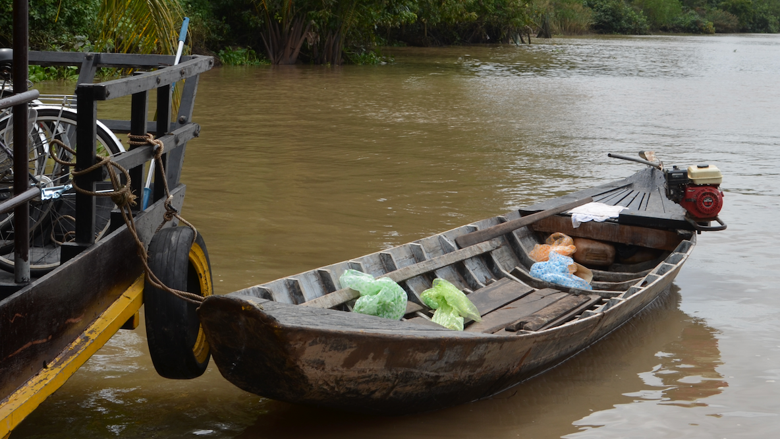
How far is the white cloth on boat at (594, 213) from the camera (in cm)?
674.2
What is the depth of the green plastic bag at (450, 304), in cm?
515.6
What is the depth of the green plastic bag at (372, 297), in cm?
481.6
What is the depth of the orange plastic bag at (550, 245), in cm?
659.8
